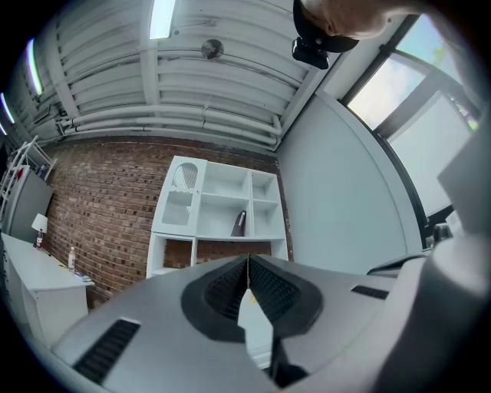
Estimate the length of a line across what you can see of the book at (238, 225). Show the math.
Real size: about 22.9 cm
Edges: (237, 237), (241, 210)
Size in pixels = sqrt((241 - 237)^2 + (237 - 210)^2) = 27 px
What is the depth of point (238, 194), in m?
1.215
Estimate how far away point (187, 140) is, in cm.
144.1
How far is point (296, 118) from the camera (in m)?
1.405
